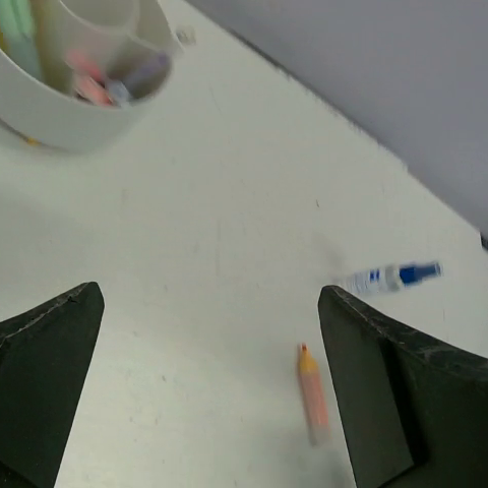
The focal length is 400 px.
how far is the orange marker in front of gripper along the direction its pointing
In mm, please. 96
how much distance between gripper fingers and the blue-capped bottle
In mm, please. 361
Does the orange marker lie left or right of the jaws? right
